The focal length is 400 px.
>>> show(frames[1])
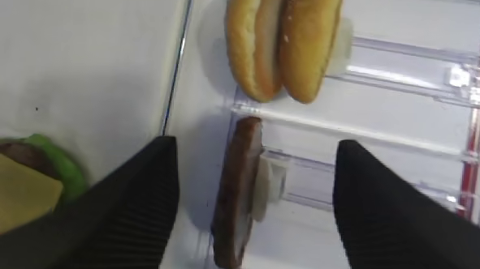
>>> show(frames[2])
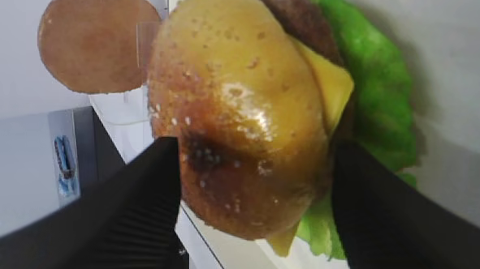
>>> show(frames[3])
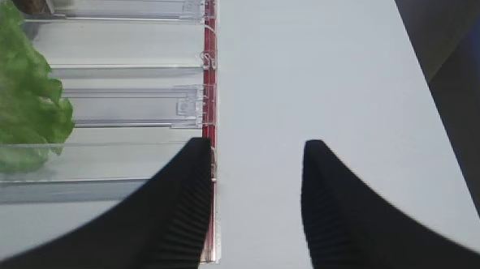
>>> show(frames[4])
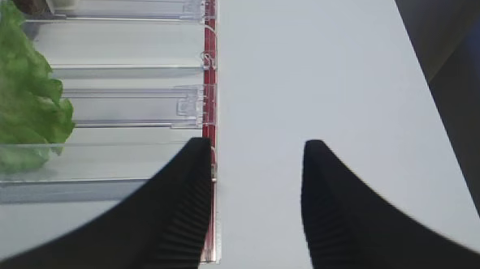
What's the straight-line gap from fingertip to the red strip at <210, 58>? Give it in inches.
9.8
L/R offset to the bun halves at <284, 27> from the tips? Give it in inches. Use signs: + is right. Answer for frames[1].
0.6
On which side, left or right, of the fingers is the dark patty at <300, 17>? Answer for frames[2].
right
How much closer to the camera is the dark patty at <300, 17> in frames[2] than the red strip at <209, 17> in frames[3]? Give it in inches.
10.2
